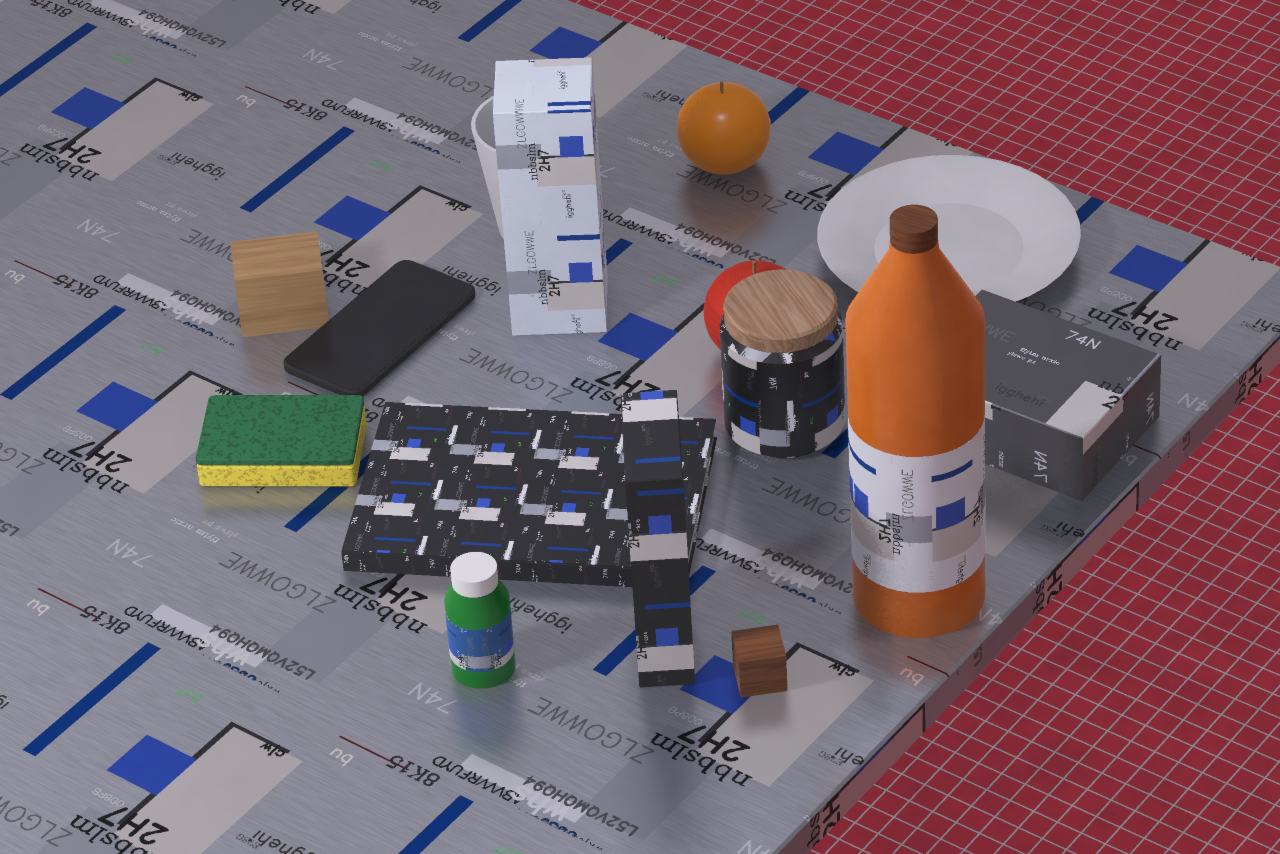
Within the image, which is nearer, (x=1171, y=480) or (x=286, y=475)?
(x=286, y=475)

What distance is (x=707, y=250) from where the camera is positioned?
10.695 ft

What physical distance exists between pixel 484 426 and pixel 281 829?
1.289 feet

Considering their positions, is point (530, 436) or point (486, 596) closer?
point (486, 596)

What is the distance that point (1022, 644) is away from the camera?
423.0 cm

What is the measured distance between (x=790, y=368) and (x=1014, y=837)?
3.683 feet

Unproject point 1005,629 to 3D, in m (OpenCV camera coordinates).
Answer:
(0.242, 0.134, 2.942)

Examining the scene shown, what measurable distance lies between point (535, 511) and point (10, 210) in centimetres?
56.4

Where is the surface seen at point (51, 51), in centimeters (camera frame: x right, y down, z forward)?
(-46.4, -29.6, 350.4)

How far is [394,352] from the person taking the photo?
317.2 centimetres

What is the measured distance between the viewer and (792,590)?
296.5cm

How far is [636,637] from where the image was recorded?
287.0cm

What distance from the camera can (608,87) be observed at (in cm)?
342.7

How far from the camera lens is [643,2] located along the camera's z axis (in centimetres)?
510.6

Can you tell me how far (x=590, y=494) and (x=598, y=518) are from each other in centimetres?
2.6

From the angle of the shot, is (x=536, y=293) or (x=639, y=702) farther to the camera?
(x=536, y=293)

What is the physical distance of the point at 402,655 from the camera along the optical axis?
9.627ft
